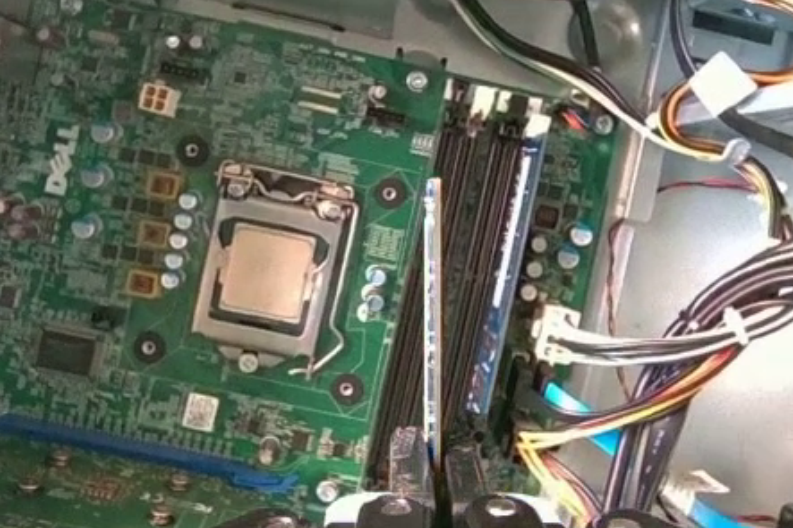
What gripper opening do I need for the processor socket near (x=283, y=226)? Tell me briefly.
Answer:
To grasp the processor socket near (x=283, y=226), the gripper must open about 4.9 cm.
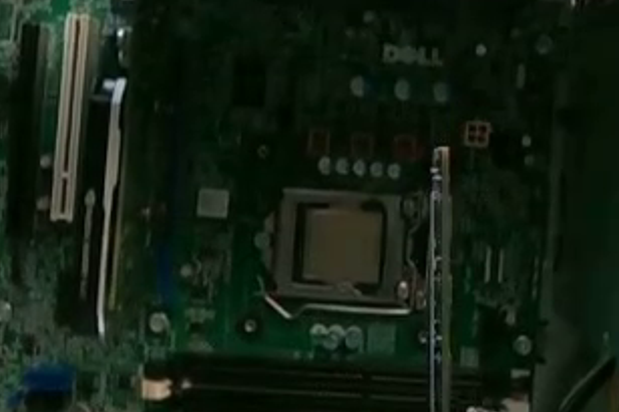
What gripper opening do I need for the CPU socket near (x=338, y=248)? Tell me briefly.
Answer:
To grasp the CPU socket near (x=338, y=248), the gripper must open about 5.4 cm.
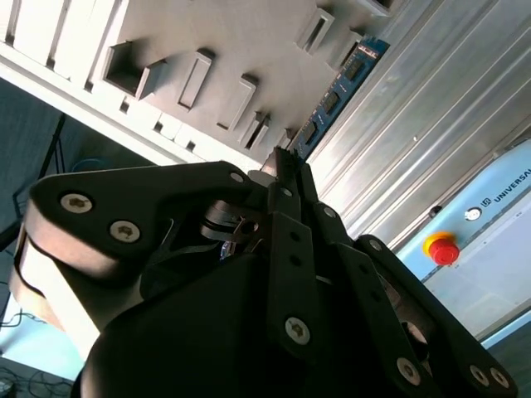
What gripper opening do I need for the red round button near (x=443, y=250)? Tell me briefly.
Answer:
To grasp the red round button near (x=443, y=250), the gripper must open about 2.7 cm.
